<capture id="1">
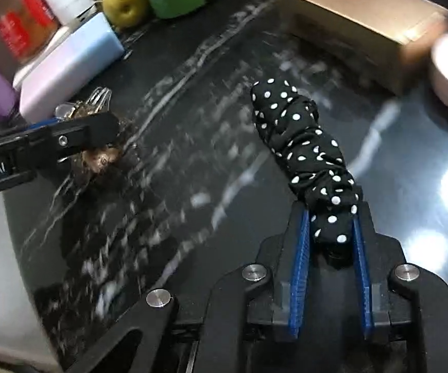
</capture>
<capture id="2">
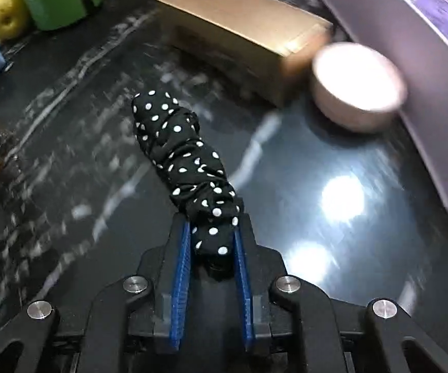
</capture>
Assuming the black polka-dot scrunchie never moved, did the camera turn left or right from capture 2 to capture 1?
left

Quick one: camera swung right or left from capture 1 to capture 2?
right

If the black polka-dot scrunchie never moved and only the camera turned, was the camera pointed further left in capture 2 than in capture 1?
no

